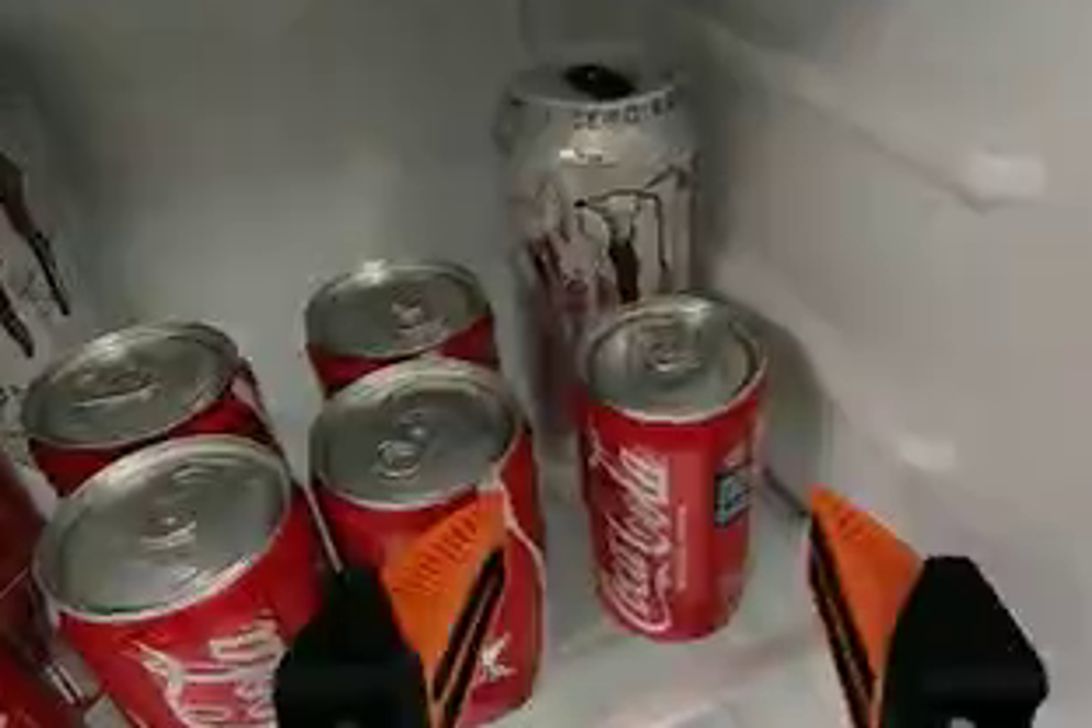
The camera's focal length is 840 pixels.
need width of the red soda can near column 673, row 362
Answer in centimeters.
~5.0 cm

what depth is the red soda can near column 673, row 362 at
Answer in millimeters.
~231 mm

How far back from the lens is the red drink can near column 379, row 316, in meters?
~0.248 m

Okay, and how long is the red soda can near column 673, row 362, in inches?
~4.4 in

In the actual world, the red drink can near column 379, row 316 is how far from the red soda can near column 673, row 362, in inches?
~3.5 in

